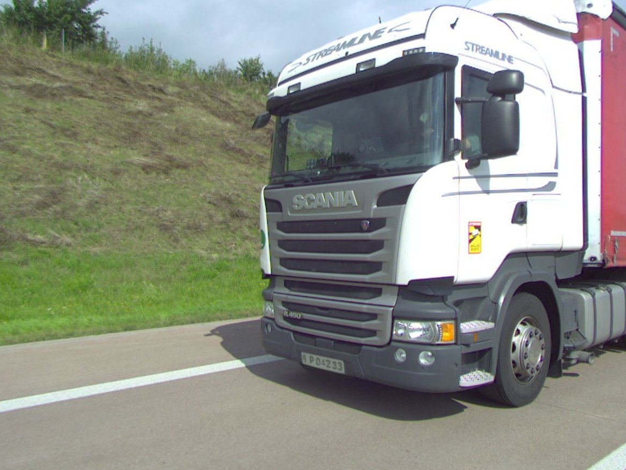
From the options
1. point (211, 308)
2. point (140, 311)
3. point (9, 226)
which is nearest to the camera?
point (211, 308)

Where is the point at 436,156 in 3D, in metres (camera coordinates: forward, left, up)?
(4.51, -1.02, 0.63)

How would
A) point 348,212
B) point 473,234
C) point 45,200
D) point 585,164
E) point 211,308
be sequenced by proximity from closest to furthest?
point 473,234 < point 348,212 < point 585,164 < point 211,308 < point 45,200

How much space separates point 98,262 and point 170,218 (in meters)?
3.41

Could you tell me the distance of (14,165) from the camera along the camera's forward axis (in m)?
14.4

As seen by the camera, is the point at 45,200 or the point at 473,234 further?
the point at 45,200

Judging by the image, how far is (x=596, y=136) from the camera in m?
6.01

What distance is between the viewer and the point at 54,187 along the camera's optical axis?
14.4 metres

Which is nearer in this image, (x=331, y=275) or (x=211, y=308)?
(x=331, y=275)

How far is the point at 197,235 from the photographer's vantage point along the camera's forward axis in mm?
15662

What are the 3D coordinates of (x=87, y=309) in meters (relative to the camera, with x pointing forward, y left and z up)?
(10.43, 4.49, -1.42)

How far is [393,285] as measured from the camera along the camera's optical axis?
4820 mm

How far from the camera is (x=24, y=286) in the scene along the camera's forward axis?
10913 mm

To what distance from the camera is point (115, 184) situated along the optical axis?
16.1m

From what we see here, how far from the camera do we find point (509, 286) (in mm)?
4766

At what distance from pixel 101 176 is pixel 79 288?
5538 mm

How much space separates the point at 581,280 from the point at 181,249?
34.8ft

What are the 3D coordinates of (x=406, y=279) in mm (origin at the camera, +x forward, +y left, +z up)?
(4700, -807, -375)

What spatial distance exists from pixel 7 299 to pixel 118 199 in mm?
5791

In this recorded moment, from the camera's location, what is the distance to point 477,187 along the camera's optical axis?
14.6ft

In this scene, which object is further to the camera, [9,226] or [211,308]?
[9,226]

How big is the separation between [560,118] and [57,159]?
1445 centimetres

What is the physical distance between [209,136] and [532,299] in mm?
19317
